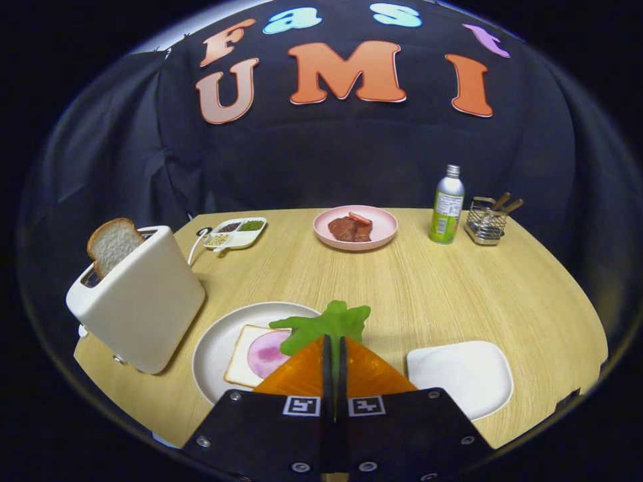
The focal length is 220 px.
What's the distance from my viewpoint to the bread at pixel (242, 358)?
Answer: The depth is 21.7 centimeters.
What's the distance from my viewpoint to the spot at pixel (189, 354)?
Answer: The depth is 24.0 centimeters.
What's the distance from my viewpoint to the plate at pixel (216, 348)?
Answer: The depth is 24.0 centimeters.
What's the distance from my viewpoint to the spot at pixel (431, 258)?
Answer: The depth is 41.3 centimeters.
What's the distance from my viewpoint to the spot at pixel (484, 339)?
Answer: The depth is 21.5 centimeters.
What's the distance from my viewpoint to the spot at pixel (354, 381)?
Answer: The depth is 8.1 centimeters.
